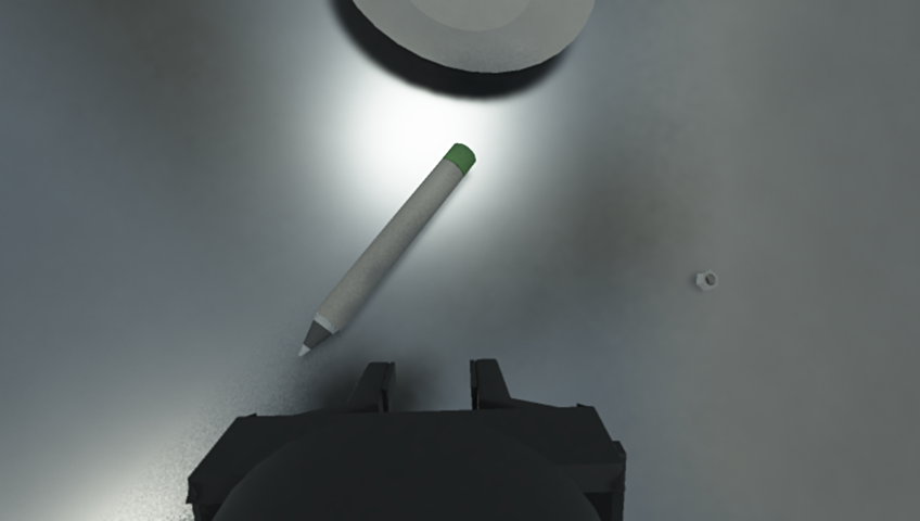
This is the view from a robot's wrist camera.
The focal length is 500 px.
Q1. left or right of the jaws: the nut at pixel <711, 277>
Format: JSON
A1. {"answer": "right"}

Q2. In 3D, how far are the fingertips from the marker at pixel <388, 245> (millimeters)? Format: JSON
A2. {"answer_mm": 76}

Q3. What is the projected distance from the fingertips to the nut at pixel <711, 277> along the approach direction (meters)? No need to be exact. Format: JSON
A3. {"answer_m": 0.11}

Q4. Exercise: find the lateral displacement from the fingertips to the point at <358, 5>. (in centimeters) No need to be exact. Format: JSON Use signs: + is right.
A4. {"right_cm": -4}

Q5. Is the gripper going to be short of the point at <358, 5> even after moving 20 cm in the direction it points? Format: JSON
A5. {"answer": false}

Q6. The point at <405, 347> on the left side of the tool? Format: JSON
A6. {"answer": true}

